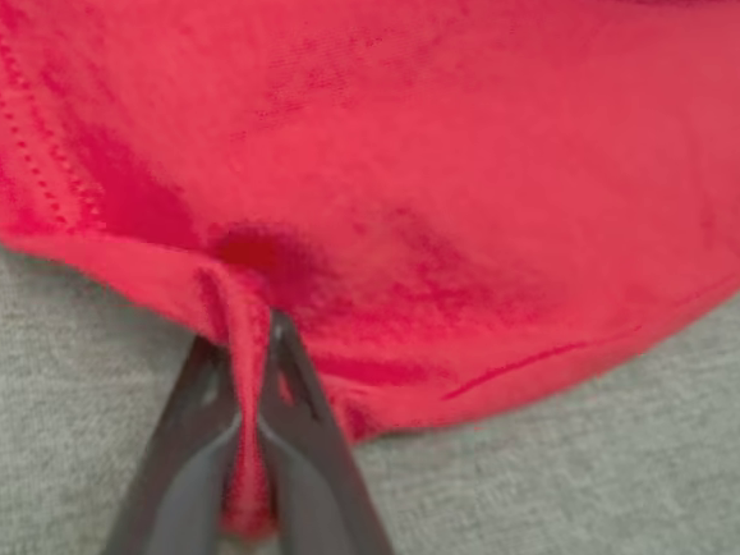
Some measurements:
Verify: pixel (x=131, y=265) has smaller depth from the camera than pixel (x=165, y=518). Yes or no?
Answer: No.
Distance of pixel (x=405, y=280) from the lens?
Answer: About 10.5 cm.
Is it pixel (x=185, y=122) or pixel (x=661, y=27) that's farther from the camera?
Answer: Pixel (x=661, y=27).
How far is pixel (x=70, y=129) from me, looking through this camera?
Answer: About 9.5 cm.
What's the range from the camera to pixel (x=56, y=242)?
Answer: About 8.2 cm.
